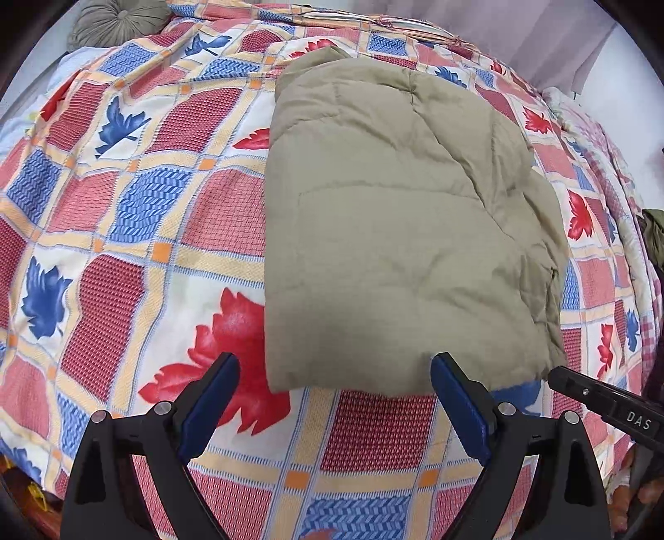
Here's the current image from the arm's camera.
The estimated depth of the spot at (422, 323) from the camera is 13.1 cm.
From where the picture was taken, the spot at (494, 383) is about 13.1 cm away.
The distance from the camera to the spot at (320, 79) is 17.6 cm.
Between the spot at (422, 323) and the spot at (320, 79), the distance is 21.8 cm.
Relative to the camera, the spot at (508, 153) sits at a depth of 15.8 cm.
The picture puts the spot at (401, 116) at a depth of 16.2 cm.
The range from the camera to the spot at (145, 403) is 15.9 cm.
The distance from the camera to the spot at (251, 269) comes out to 21.7 cm.
